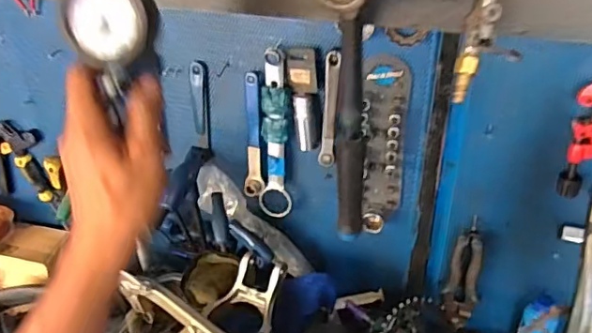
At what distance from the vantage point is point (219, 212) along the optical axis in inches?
31.45

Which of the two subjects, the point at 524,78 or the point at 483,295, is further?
the point at 483,295

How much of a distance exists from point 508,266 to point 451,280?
0.09 meters

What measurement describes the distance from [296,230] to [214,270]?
0.15m

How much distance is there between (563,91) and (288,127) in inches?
14.37

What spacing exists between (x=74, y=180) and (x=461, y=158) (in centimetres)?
52.3

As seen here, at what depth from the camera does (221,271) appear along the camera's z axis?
2.882 ft

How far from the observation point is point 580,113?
66.5cm

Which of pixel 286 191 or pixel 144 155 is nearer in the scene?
pixel 144 155

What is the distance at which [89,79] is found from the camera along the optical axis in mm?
400

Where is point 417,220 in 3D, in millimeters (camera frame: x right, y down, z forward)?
(182, 81, 799)

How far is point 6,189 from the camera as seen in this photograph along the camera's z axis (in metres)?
1.03

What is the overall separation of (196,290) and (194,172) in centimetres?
20.8

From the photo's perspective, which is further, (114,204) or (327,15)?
(327,15)

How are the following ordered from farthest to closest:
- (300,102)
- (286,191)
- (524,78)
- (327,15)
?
(286,191)
(300,102)
(524,78)
(327,15)

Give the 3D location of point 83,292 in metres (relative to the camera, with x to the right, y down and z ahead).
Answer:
(-0.144, 0.085, 0.370)

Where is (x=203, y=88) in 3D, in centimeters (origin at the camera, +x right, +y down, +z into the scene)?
(-13.7, -11.5, 81.7)

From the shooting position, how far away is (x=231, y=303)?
0.81m

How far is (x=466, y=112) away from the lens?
71.4 cm

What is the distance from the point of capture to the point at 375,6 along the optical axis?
46.6 cm

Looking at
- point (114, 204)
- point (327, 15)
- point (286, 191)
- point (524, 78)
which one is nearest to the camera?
point (114, 204)

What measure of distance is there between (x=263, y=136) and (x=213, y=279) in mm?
244

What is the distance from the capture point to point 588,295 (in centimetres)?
51.6
